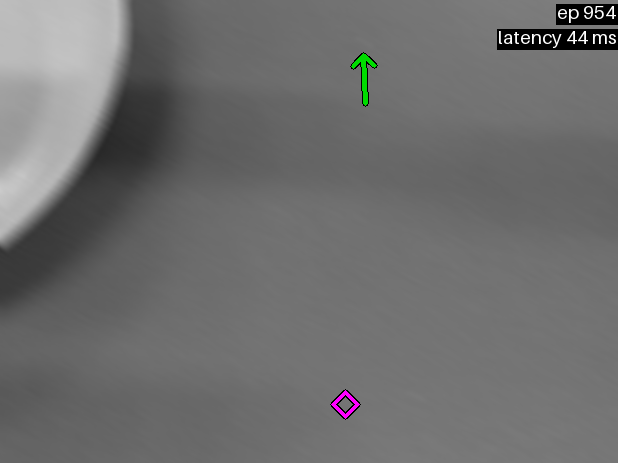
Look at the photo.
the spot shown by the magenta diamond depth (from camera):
10.6 in.
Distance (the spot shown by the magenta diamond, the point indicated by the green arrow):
5.0 in.
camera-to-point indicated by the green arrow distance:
12.7 in.
